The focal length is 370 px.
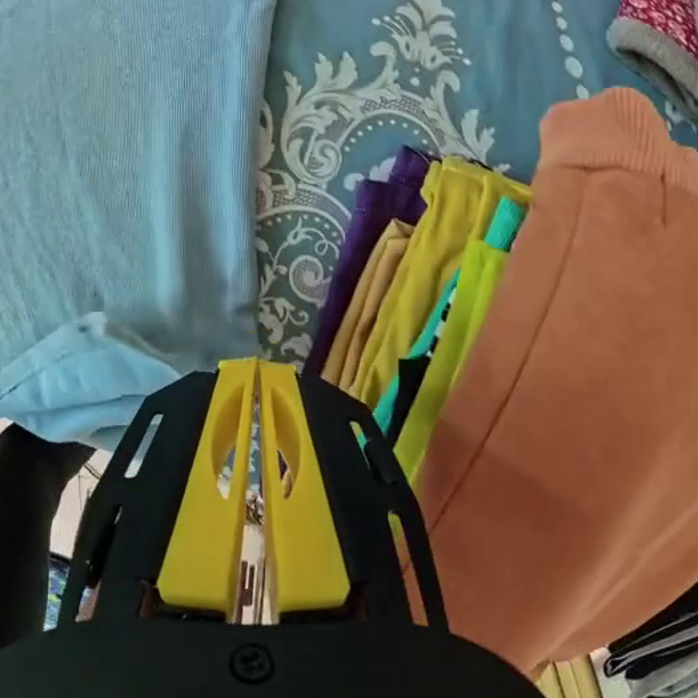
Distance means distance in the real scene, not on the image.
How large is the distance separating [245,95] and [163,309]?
0.203 metres

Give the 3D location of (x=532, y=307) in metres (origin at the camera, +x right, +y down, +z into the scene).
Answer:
(0.081, -0.019, 0.158)

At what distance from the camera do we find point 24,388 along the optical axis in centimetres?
32.2

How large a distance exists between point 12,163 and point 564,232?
1.400 ft

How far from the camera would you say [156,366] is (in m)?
0.319

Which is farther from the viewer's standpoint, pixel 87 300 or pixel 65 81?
pixel 87 300

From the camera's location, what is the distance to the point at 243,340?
34.7cm

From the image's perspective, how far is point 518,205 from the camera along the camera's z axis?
0.250m

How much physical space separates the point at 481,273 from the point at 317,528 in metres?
0.172

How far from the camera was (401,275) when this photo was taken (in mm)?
286

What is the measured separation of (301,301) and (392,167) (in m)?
0.143

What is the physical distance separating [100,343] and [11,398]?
0.185 meters

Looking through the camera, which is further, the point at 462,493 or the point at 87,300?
the point at 87,300

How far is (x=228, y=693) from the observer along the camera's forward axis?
0.117 feet

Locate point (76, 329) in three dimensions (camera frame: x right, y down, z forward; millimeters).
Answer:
(-264, -23, 300)

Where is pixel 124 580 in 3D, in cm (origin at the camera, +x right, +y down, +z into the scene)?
(-3.8, 4.1, 5.0)

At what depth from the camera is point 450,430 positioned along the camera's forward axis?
175 mm

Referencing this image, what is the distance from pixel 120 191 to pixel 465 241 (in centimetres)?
28.3

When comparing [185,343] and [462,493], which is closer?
[462,493]

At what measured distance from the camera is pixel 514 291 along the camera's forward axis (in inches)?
6.64

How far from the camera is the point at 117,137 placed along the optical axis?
0.810ft
